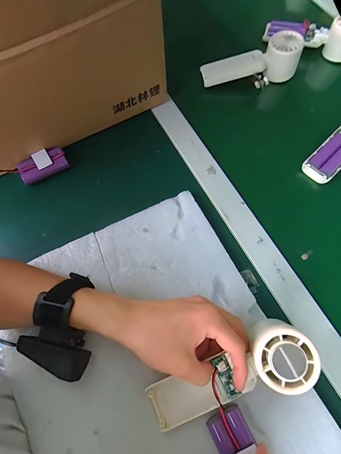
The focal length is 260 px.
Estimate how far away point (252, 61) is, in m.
0.413
